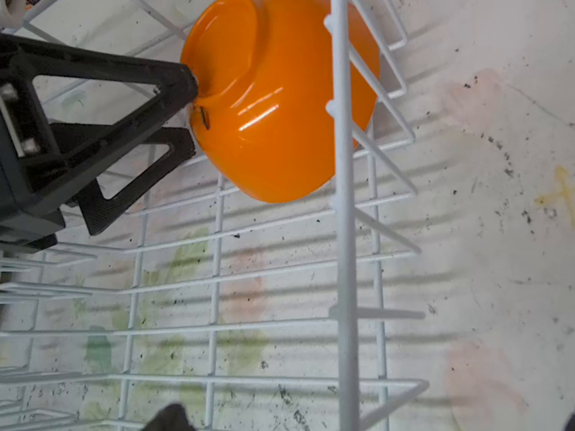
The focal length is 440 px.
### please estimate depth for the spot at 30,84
19.5 centimeters

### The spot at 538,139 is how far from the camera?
18.4 centimeters

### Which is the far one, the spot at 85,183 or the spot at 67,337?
the spot at 67,337

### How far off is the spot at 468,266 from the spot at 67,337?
36.0 centimeters

